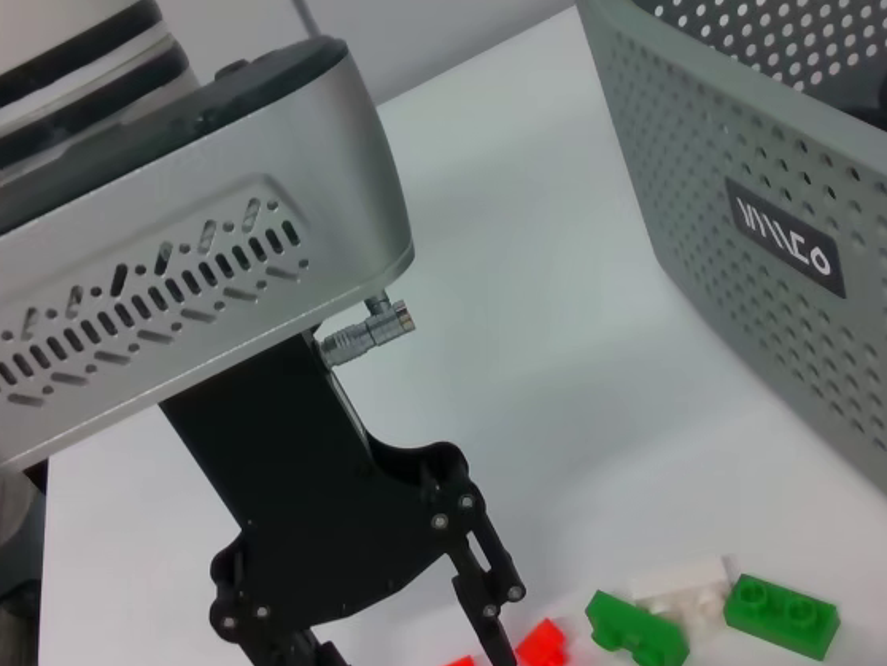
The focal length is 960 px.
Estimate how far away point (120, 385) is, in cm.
19.9
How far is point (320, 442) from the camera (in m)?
0.243
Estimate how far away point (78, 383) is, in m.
0.197
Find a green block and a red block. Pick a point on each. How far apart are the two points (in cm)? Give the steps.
Green block: at (786, 617), depth ≈ 30.3 cm
Red block: at (542, 649), depth ≈ 32.3 cm
Offset across the image ≈ 7.5 cm
Depth offset = 32.3 - 30.3 = 2.0 cm
Total distance = √(offset across the image² + depth offset²) = √(7.5² + 2.0²) = 7.8 cm
